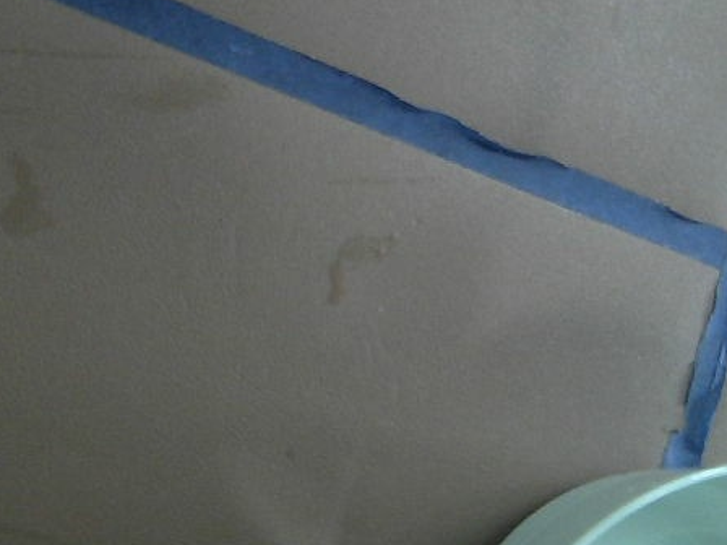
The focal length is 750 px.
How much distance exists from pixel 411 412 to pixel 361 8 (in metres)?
0.092

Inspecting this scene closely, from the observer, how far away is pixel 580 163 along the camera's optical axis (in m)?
0.181

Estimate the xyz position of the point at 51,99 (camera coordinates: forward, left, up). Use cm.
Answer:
(16.1, 6.5, 3.6)

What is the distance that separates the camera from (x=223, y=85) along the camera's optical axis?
0.549 ft

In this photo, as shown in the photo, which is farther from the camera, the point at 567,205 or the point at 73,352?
the point at 567,205

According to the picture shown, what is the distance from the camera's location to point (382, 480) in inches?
6.63

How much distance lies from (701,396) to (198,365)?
12.1 centimetres

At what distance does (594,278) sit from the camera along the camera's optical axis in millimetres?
180

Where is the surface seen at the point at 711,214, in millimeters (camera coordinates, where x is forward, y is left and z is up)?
(186, -86, 14)

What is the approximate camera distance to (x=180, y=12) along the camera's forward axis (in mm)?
167

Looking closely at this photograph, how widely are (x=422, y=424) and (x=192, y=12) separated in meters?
0.104

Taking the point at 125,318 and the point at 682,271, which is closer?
the point at 125,318

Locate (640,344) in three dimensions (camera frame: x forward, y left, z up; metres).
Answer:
(0.181, -0.067, -0.018)

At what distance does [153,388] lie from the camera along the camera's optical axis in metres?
0.161

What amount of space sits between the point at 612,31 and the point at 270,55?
83mm

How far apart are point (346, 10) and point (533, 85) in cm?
4.7

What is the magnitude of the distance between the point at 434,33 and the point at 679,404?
0.107 m

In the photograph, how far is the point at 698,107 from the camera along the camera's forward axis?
7.38 inches

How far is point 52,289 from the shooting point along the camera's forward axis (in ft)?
0.521

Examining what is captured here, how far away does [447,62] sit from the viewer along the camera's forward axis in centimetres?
17.7
